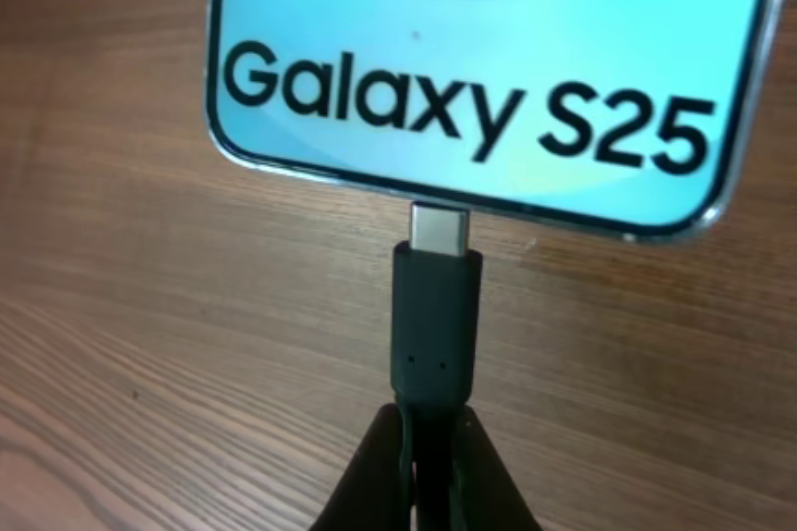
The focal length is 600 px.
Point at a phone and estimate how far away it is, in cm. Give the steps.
Location: (490, 39)
Edge pixels: (209, 61), (764, 61)
Size in the image = 764 − 209 = 555 px
Physical size ≈ 6.9 cm
Distance = focal length × physical size / size in the image = 600 × 6.9 / 555 = 7.5 cm
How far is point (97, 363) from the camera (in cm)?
44.8
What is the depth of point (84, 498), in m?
0.426
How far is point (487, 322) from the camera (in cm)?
33.2
